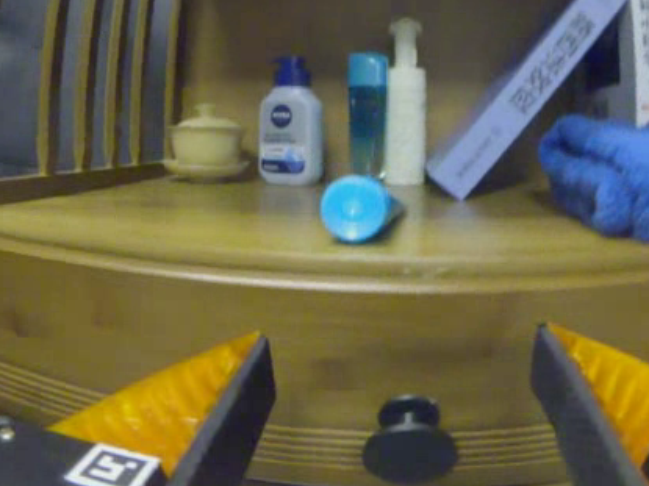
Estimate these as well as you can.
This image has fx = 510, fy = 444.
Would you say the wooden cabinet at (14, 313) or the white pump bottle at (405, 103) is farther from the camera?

the white pump bottle

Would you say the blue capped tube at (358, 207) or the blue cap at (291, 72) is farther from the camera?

the blue cap

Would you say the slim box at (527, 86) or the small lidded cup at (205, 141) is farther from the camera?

the small lidded cup

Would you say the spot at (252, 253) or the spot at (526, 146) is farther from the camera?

the spot at (526, 146)

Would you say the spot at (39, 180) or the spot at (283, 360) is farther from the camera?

the spot at (39, 180)

